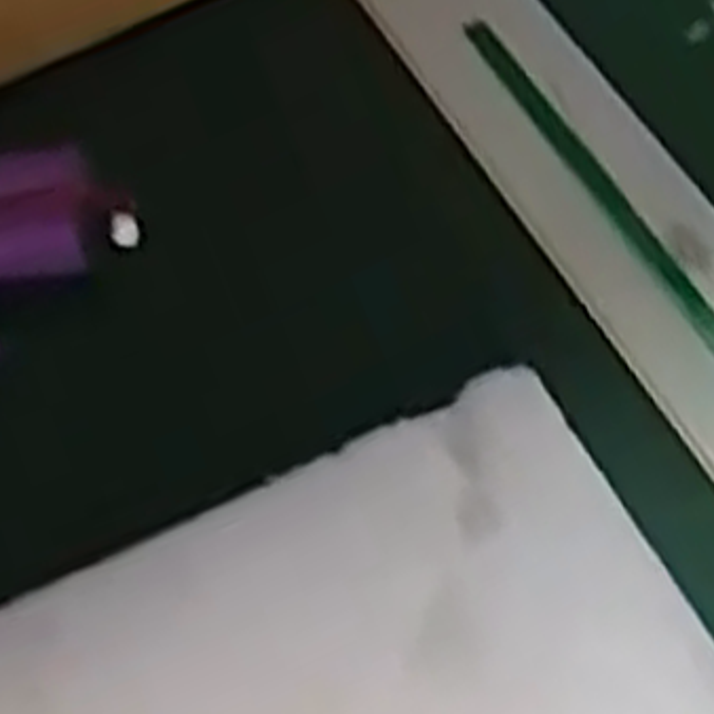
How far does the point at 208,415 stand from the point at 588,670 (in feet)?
0.523

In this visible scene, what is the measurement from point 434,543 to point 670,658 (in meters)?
0.054

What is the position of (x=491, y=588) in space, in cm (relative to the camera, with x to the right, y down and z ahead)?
(2.6, 4.5, 33.1)

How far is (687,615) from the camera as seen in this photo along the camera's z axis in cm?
31.8

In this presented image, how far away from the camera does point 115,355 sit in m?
0.431

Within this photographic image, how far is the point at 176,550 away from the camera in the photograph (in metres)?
0.349

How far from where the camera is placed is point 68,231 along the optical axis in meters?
0.407

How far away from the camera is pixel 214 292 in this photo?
0.435m

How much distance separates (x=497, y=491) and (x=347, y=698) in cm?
5.7

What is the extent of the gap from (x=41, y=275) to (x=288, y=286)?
64 millimetres

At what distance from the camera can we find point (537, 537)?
1.110 feet

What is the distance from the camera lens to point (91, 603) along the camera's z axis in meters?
0.344

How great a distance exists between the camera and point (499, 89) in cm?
44.3

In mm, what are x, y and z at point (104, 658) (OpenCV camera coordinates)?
(-49, 59, 335)

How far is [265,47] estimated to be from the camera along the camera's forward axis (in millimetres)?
465

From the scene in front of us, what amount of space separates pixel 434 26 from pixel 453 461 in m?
0.147

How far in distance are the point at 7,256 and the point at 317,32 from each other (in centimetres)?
11.6

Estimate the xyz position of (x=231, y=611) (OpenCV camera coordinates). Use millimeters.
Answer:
(-25, 50, 335)
